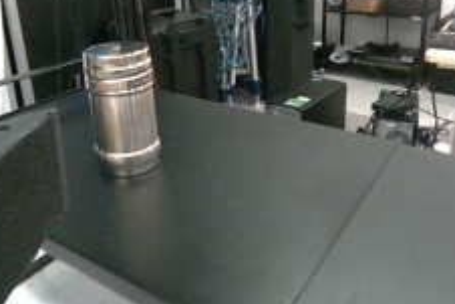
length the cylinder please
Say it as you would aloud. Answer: Three inches
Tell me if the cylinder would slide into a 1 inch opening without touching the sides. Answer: No
